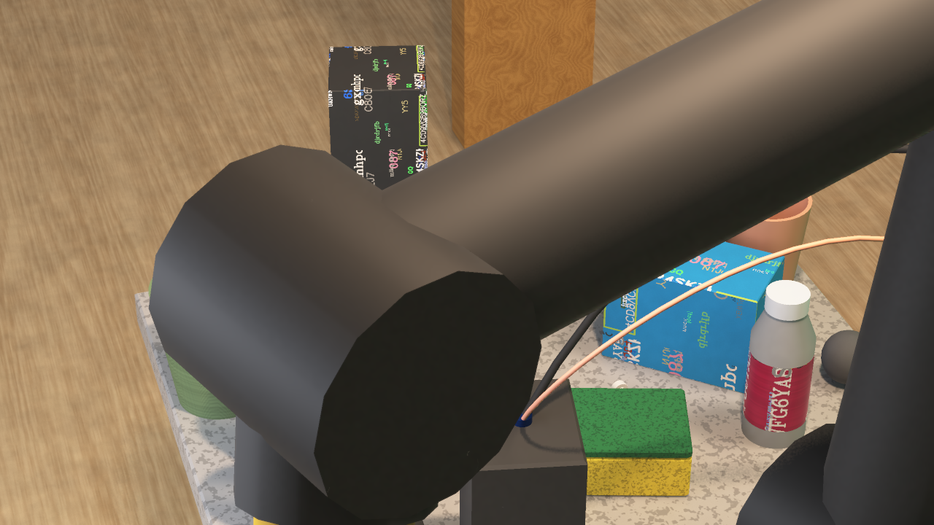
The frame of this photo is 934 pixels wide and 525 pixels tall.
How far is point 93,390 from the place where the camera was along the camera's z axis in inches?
98.21

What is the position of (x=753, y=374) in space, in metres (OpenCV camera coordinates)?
(0.198, 0.077, 1.355)

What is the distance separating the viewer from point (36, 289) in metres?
2.683

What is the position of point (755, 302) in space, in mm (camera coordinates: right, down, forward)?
(204, 28, 1383)

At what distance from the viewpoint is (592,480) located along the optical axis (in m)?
1.325

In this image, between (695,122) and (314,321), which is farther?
(695,122)

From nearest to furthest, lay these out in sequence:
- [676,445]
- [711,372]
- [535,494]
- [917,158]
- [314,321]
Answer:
1. [314,321]
2. [917,158]
3. [535,494]
4. [676,445]
5. [711,372]

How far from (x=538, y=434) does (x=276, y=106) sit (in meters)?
2.009

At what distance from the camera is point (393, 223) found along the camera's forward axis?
73.5 cm

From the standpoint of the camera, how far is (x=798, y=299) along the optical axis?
4.341 feet

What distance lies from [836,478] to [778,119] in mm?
259

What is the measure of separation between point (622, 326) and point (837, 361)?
0.516 ft

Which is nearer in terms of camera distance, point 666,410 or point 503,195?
point 503,195

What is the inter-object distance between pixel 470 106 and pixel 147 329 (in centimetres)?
150.9

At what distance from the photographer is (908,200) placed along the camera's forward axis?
89.8 cm

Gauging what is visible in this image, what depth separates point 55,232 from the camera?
9.194ft

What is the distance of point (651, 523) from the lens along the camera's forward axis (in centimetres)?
131.1
